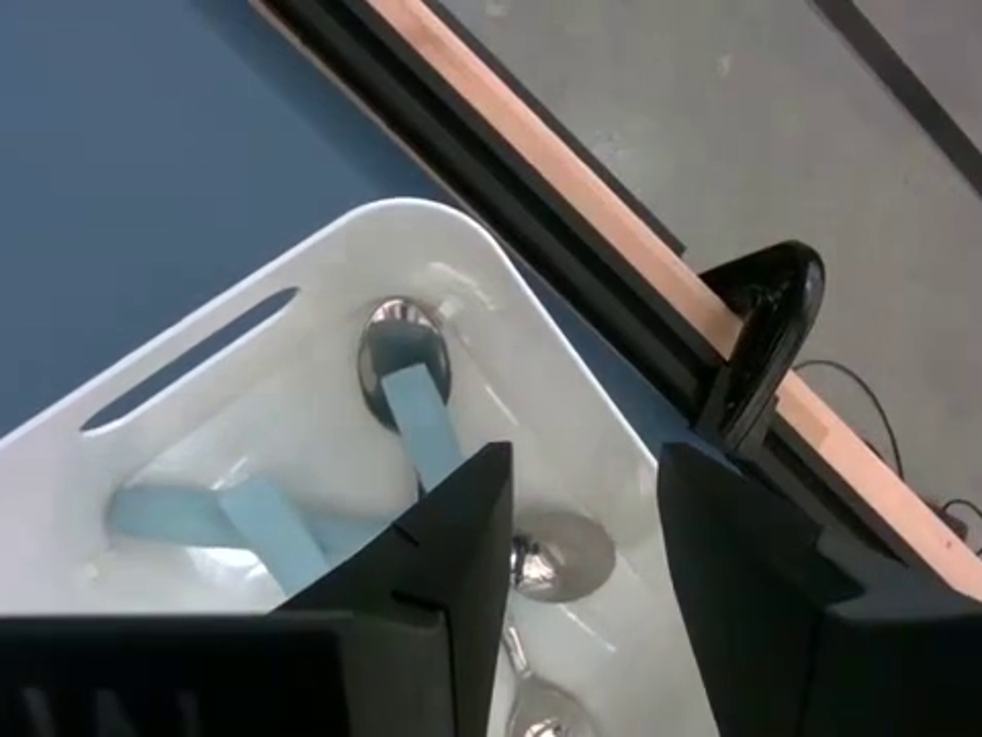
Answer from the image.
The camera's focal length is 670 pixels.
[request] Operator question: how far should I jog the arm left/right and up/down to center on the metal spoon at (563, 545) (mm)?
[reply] left 3 / down 79
